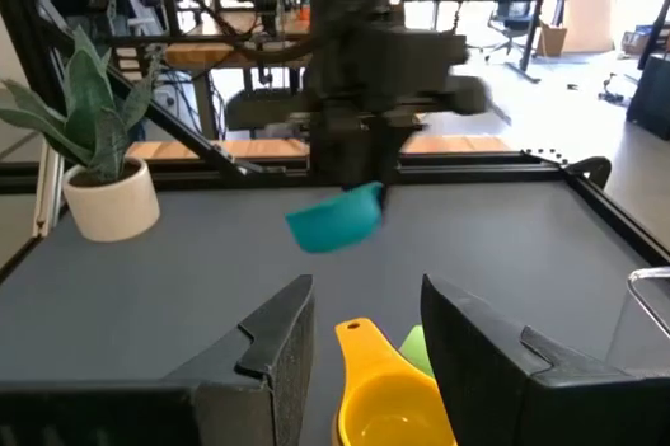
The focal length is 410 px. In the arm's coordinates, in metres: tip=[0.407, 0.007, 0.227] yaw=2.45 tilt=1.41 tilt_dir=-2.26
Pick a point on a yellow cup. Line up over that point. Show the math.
Yellow cup: pixel (394, 413)
Going straight down, the gripper lands: below the image
Error right in the image ≈ 0.024 m
Error up in the image ≈ 0.086 m
Image right, in the arm's axes = (cos(yaw), sin(yaw)) = (cos(2.45), sin(2.45)) = (-0.770, 0.638)
Image up, in the arm's axes = (-sin(yaw), cos(yaw)) = (-0.638, -0.770)
Move = error right * image right + error up * image up = 0.024 * (-0.770, 0.638) + 0.086 * (-0.638, -0.770) = (-0.073, -0.051) m
Goal = tip + move = (0.407, 0.007) + (-0.073, -0.051) = (0.334, -0.044) m
Distance to move = sqrt((-0.073)^2 + (-0.051)^2) = 0.089 m
Lined up before the move (within 0.02 m)? 0.089 >= 0.02, so no
